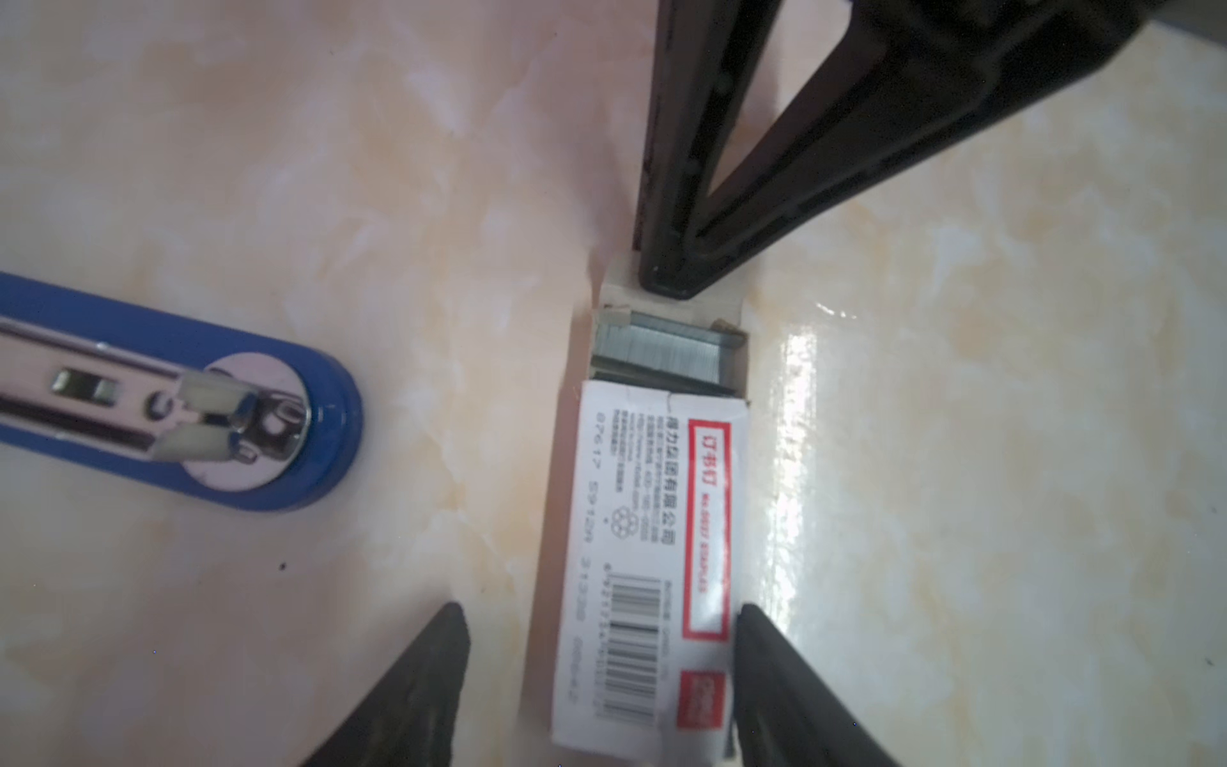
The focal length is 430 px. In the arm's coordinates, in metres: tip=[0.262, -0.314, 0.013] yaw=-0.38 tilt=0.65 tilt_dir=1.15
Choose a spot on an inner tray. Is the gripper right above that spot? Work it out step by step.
Inner tray: pixel (615, 295)
Going straight down, the gripper lands at: (594, 631)
Error right in the image ≈ 0.006 m
Error up in the image ≈ 0.074 m
Image right, in the arm's axes = (cos(yaw), sin(yaw)) = (cos(-0.38), sin(-0.38)) = (0.929, -0.371)
Image up, in the arm's axes = (-sin(yaw), cos(yaw)) = (0.371, 0.929)
Move = error right × image right + error up × image up = 0.006 × (0.929, -0.371) + 0.074 × (0.371, 0.929) = (0.033, 0.067) m
Target = tip + move = (0.262, -0.314) + (0.033, 0.067) = (0.295, -0.247) m
Length of the move = √(0.033² + 0.067²) = 0.075 m
Lined up (within 0.02 m)? 0.075 ≥ 0.02, so no
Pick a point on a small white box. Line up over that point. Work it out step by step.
Small white box: pixel (650, 544)
Going straight down, the gripper lands at: (594, 631)
Error right in the image ≈ 0.012 m
Error up in the image ≈ 0.017 m
Image right, in the arm's axes = (cos(yaw), sin(yaw)) = (cos(-0.38), sin(-0.38)) = (0.929, -0.371)
Image up, in the arm's axes = (-sin(yaw), cos(yaw)) = (0.371, 0.929)
Move = error right × image right + error up × image up = 0.012 × (0.929, -0.371) + 0.017 × (0.371, 0.929) = (0.017, 0.011) m
Target = tip + move = (0.262, -0.314) + (0.017, 0.011) = (0.279, -0.303) m
Length of the move = √(0.017² + 0.011²) = 0.02025 m
Already lined up (within 0.02 m)? 0.02025 ≥ 0.02, so no
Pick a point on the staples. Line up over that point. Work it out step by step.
Staples: pixel (656, 349)
Going straight down, the gripper lands at: (594, 631)
Error right in the image ≈ 0.017 m
Error up in the image ≈ 0.061 m
Image right, in the arm's axes = (cos(yaw), sin(yaw)) = (cos(-0.38), sin(-0.38)) = (0.929, -0.371)
Image up, in the arm's axes = (-sin(yaw), cos(yaw)) = (0.371, 0.929)
Move = error right × image right + error up × image up = 0.017 × (0.929, -0.371) + 0.061 × (0.371, 0.929) = (0.038, 0.050) m
Target = tip + move = (0.262, -0.314) + (0.038, 0.050) = (0.300, -0.264) m
Length of the move = √(0.038² + 0.050²) = 0.063 m
Already lined up (within 0.02 m)? 0.063 ≥ 0.02, so no
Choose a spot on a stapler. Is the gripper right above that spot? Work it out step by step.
Stapler: pixel (333, 410)
Going straight down, the gripper lands at: (594, 631)
Error right in the image ≈ -0.060 m
Error up in the image ≈ 0.045 m
Image right, in the arm's axes = (cos(yaw), sin(yaw)) = (cos(-0.38), sin(-0.38)) = (0.929, -0.371)
Image up, in the arm's axes = (-sin(yaw), cos(yaw)) = (0.371, 0.929)
Move = error right × image right + error up × image up = -0.060 × (0.929, -0.371) + 0.045 × (0.371, 0.929) = (-0.039, 0.064) m
Target = tip + move = (0.262, -0.314) + (-0.039, 0.064) = (0.223, -0.250) m
Length of the move = √((-0.039)² + 0.064²) = 0.075 m
Lined up (within 0.02 m)? 0.075 ≥ 0.02, so no
